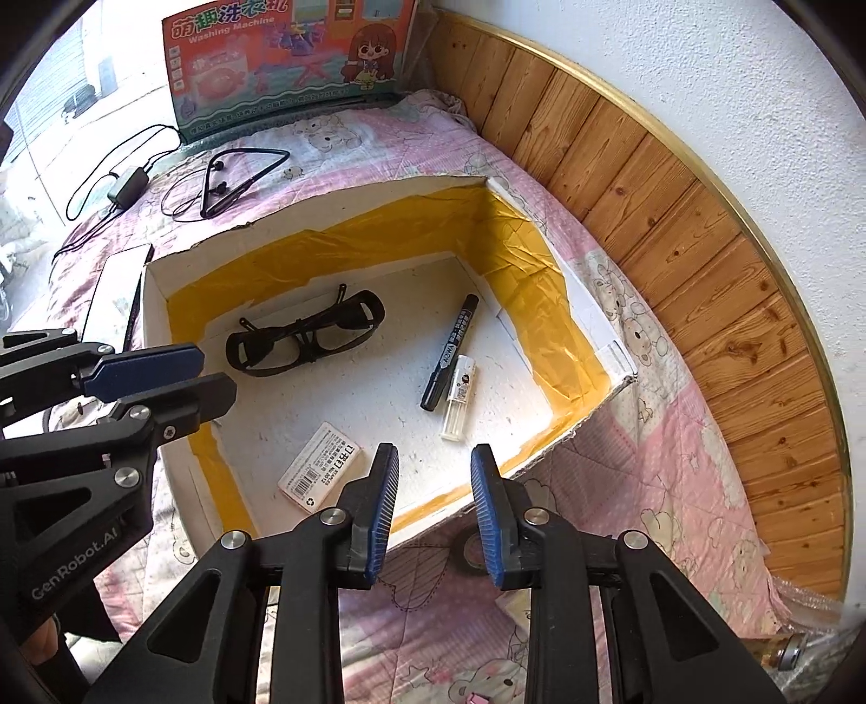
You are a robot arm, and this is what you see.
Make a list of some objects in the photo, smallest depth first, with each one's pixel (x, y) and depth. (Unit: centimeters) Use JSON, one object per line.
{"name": "small white box", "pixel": [329, 454], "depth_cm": 24.7}
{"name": "black tape roll", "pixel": [466, 551], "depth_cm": 24.9}
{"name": "black glasses", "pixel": [346, 324], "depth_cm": 28.1}
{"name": "black marker pen", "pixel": [439, 380], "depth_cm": 29.6}
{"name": "washing machine toy box", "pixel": [546, 356], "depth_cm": 30.2}
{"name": "clear plastic tube", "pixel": [463, 379], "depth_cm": 30.3}

